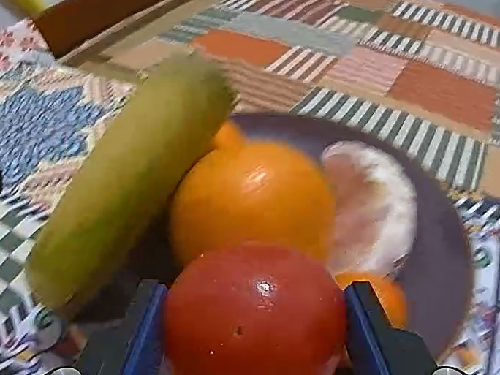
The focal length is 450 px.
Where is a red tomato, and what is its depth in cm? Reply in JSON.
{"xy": [254, 317], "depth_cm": 9.7}
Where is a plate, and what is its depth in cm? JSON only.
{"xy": [437, 271], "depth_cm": 19.0}
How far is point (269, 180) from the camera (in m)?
0.155
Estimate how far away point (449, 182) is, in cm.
54.1
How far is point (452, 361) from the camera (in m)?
0.175
